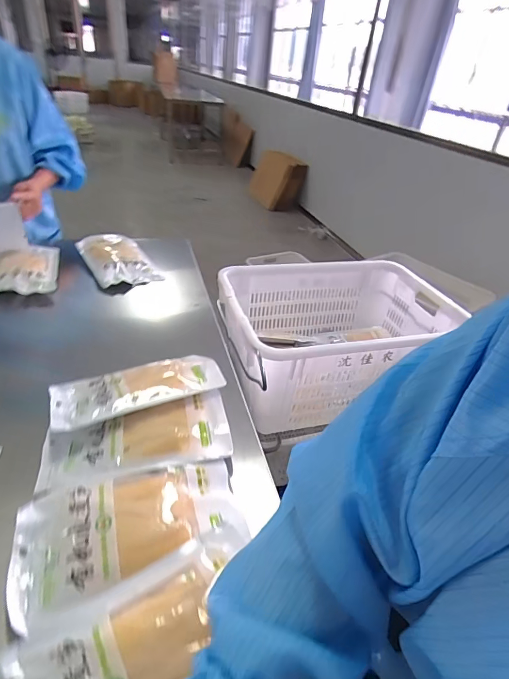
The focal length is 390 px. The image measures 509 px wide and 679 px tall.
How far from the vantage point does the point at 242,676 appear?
24.7 centimetres

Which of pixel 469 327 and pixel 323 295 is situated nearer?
pixel 469 327

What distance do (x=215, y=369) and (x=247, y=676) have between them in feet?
1.443

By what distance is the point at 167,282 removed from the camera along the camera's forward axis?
1.439 m

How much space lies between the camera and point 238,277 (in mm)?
1132

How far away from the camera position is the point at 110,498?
1.505 feet

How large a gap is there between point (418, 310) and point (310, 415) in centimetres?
48.4

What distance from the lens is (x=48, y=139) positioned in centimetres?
106.3

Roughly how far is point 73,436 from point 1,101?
912mm

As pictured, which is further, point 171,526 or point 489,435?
point 171,526

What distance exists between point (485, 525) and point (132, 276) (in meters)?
0.928

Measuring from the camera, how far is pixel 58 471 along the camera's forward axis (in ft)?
1.701

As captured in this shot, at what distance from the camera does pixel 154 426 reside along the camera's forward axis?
553 millimetres

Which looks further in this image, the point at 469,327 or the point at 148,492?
the point at 148,492

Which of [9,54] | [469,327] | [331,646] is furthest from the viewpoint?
[9,54]

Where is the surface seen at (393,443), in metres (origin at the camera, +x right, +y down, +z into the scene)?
(0.092, 0.069, 0.256)

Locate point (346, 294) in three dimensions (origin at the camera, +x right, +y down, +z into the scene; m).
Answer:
(0.308, -0.152, 1.296)

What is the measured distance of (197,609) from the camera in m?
0.371

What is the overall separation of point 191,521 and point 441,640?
11.91 inches

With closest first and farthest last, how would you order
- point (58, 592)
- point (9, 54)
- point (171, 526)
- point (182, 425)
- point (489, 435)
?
1. point (489, 435)
2. point (58, 592)
3. point (171, 526)
4. point (182, 425)
5. point (9, 54)

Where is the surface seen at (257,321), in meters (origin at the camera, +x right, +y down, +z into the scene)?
(0.010, -0.057, 1.247)

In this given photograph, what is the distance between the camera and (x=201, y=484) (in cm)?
50.0

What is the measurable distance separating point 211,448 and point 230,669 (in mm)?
298
